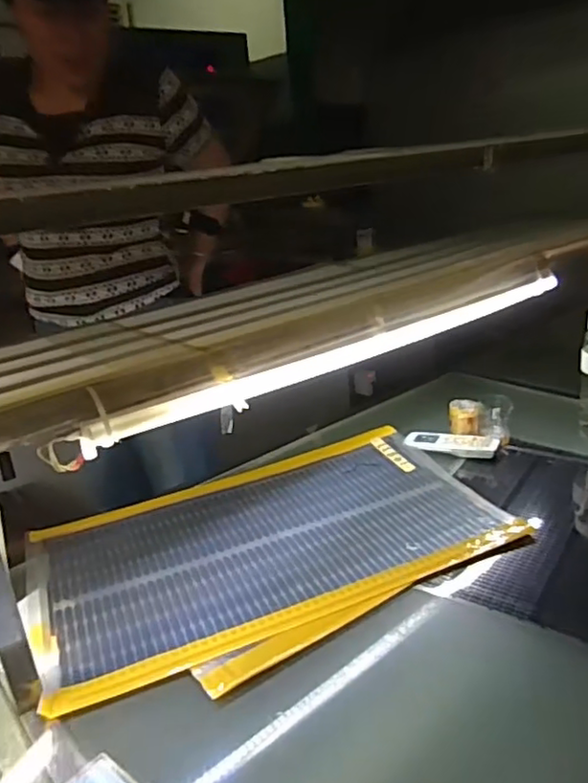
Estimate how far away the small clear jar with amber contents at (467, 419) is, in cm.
110.7
